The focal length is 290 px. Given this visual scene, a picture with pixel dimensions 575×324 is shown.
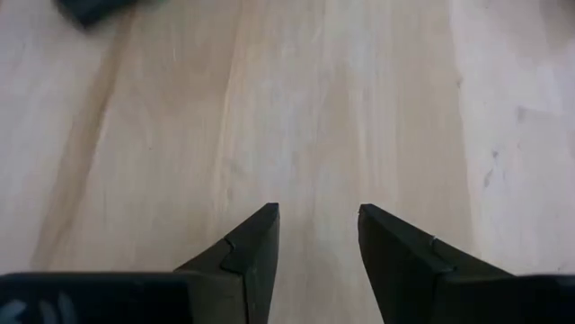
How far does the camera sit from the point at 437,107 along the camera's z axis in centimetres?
17.0

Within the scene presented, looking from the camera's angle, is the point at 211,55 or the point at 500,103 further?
the point at 500,103

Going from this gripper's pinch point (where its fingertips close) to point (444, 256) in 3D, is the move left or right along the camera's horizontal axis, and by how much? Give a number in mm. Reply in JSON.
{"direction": "right", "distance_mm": 24}

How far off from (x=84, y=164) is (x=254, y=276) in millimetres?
86

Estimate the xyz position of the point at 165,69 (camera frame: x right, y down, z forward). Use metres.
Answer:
(-0.055, -0.041, 0.128)

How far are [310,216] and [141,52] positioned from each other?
0.103 meters

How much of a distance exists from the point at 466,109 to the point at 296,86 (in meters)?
0.110

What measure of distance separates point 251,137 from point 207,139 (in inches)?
0.74

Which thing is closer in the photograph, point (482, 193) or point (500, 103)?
point (482, 193)

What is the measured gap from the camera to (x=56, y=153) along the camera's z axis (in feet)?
0.351

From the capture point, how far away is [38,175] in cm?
10.4

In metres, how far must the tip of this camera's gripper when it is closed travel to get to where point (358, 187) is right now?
0.040

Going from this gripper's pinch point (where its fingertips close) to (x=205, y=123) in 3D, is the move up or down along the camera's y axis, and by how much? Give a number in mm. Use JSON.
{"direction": "up", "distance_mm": 36}

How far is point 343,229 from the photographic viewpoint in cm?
13.3

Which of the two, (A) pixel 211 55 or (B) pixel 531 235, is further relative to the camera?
(B) pixel 531 235

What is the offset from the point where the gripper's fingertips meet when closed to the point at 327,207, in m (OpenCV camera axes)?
(0.007, 0.001, 0.025)

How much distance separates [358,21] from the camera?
0.555 ft

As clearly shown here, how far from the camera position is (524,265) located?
15.9 centimetres

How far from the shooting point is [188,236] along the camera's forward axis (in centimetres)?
11.3

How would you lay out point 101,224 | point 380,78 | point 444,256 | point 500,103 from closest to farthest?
point 444,256, point 101,224, point 380,78, point 500,103

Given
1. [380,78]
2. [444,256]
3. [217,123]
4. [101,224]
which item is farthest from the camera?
[380,78]

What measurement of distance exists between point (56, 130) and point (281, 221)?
0.094 meters

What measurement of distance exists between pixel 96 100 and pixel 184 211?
5.7 cm

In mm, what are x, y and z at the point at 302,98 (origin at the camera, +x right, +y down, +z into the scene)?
(6, -32, 144)

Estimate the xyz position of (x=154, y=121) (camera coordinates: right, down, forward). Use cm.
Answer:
(-5.7, -1.7, 12.1)

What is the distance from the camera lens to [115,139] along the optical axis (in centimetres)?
11.4

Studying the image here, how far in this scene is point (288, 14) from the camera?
0.510ft
